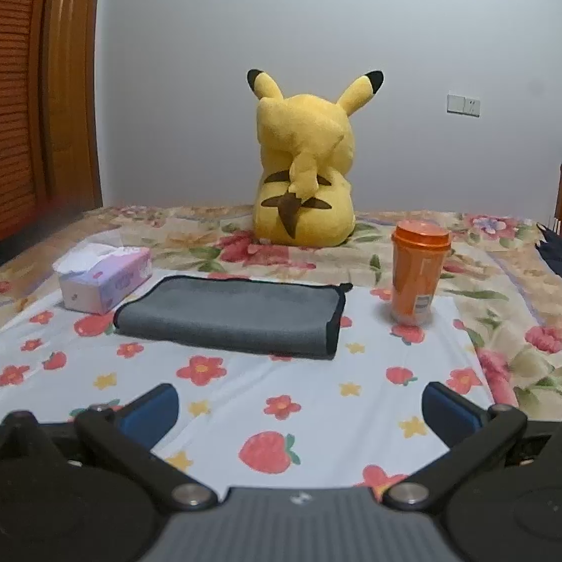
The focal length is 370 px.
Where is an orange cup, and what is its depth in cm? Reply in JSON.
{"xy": [421, 242], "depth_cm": 45.2}
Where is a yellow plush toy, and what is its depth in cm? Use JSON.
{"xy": [304, 206], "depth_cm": 78.3}
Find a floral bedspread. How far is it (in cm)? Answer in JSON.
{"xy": [548, 358], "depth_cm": 45.5}
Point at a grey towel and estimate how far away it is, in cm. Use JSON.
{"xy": [243, 315], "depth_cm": 49.3}
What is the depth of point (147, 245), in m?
0.86
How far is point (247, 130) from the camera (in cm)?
168.9
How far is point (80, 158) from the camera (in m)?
1.66
